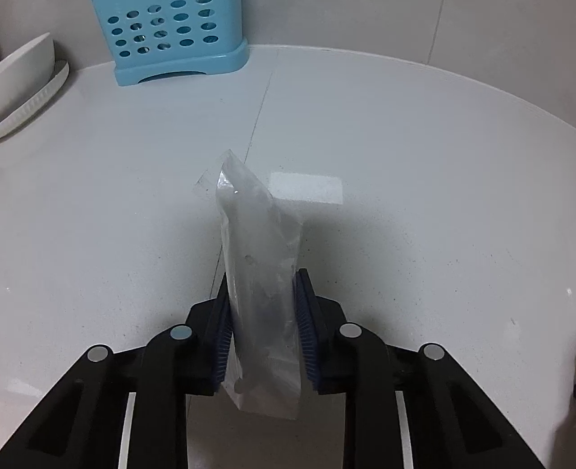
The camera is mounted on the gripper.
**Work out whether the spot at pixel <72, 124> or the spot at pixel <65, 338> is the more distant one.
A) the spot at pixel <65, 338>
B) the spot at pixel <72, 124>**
B) the spot at pixel <72, 124>

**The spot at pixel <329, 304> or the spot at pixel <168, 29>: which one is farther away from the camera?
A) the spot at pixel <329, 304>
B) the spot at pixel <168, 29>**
B) the spot at pixel <168, 29>

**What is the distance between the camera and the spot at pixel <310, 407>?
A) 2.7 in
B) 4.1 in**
B) 4.1 in

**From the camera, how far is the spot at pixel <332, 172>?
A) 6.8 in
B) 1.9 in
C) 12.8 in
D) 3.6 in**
A) 6.8 in

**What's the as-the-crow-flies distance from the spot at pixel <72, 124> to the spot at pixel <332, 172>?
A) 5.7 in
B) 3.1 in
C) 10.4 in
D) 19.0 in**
C) 10.4 in

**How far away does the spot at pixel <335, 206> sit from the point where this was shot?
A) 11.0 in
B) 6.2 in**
B) 6.2 in

